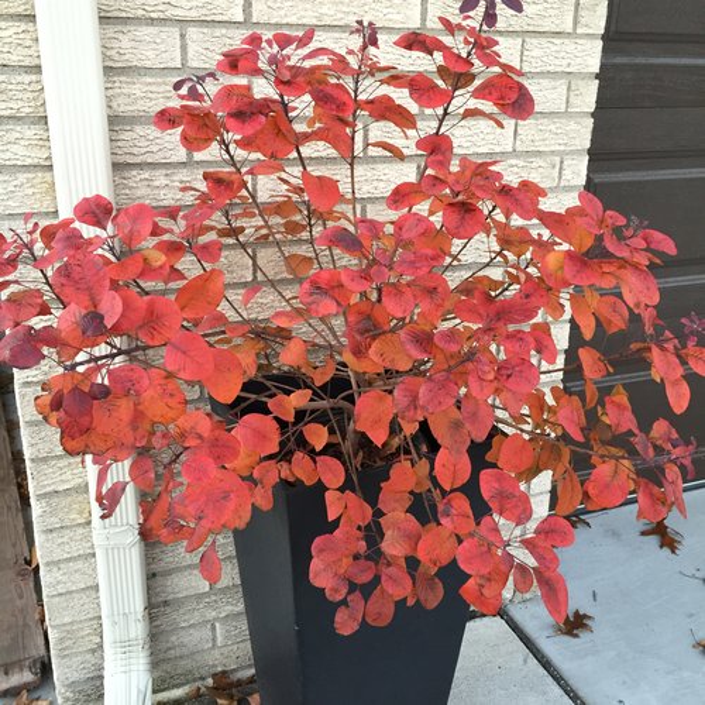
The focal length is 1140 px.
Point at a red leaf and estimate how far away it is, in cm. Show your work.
Pixel: (374, 415)
Endpoints: (372, 389), (378, 446)
Size in the image = √((378 − 372)² + (446 − 389)²) = 57 px
True size ≈ 6.3 cm
Depth = focal length × true size / size in the image = 1140 × 6.3 / 57 = 126.0 cm
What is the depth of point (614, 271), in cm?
124.2
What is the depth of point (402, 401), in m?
1.216
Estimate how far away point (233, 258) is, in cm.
160.4
